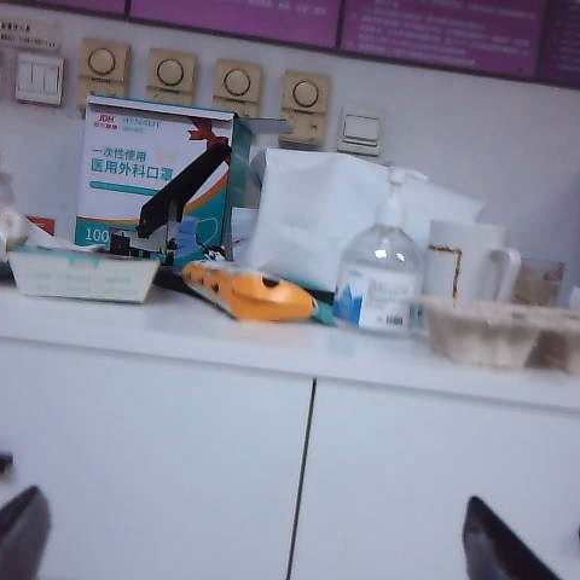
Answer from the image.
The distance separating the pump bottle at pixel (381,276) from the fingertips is 16.9 in.
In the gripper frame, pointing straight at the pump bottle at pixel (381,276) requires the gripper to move down.
